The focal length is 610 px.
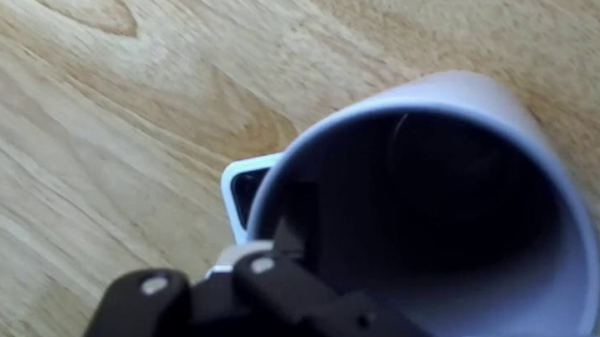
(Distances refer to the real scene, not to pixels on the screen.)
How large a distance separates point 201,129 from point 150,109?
0.027 meters

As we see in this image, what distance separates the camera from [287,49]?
10.74 inches

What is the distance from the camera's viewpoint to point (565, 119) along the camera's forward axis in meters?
0.241

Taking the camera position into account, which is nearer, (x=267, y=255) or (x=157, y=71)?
(x=267, y=255)

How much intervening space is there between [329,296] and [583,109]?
18.1 centimetres

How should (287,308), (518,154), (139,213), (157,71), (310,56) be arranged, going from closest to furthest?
(287,308), (518,154), (310,56), (157,71), (139,213)

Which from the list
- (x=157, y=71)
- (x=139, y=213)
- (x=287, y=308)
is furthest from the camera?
(x=139, y=213)

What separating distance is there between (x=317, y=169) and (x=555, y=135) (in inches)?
4.99

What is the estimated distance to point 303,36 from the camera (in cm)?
26.8

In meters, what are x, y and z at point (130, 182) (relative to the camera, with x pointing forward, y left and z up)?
(0.319, 0.084, -0.006)

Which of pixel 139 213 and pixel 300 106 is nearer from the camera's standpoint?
pixel 300 106

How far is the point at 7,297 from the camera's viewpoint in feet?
1.201

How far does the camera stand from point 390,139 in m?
0.261

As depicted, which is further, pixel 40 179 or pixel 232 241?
pixel 40 179

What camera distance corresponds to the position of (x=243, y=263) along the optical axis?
0.390 feet

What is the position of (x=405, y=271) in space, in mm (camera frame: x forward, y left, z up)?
(211, -37, -36)

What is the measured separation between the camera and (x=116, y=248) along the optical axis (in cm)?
33.3

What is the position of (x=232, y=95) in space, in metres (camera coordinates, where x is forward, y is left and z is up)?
(0.288, 0.031, 0.034)

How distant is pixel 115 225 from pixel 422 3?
19.2 cm

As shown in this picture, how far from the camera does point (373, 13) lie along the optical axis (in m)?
0.255

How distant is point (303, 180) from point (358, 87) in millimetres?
120

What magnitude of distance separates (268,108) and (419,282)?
11.5cm

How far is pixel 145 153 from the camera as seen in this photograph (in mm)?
311
